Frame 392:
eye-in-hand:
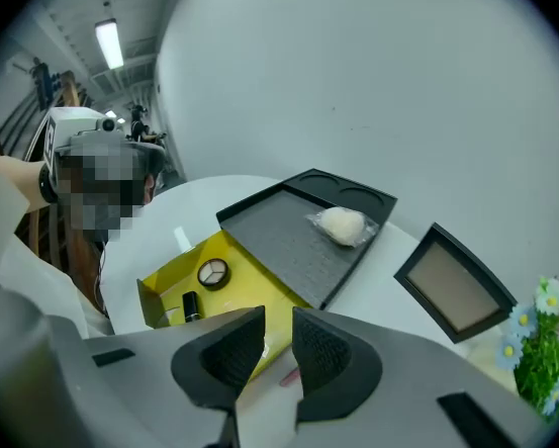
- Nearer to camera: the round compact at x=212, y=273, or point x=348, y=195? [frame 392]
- The round compact at x=212, y=273.
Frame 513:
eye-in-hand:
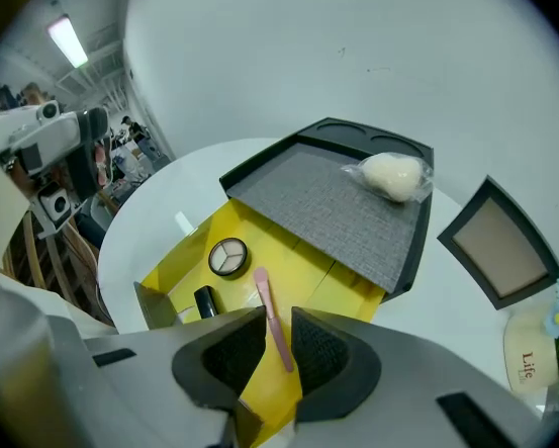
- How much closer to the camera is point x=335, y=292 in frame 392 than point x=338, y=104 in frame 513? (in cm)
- 16.2cm.
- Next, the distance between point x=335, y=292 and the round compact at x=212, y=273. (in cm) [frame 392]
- 17.5cm.
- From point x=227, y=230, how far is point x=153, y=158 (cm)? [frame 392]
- 13.6cm.
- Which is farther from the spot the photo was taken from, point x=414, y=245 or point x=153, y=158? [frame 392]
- Point x=414, y=245.
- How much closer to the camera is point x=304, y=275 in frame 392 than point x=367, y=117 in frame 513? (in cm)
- 10.7cm.
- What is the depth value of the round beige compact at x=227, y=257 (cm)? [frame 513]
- 17.0cm.
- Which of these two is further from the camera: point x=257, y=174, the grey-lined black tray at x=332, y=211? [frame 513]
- Point x=257, y=174.
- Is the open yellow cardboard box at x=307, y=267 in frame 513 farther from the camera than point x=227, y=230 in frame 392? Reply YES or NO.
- NO.
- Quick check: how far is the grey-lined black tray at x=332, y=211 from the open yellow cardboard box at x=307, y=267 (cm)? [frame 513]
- 6.8cm.
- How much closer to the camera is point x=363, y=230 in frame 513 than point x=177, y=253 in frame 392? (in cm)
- 16.0cm.
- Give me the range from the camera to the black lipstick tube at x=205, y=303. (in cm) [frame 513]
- 13.4cm.
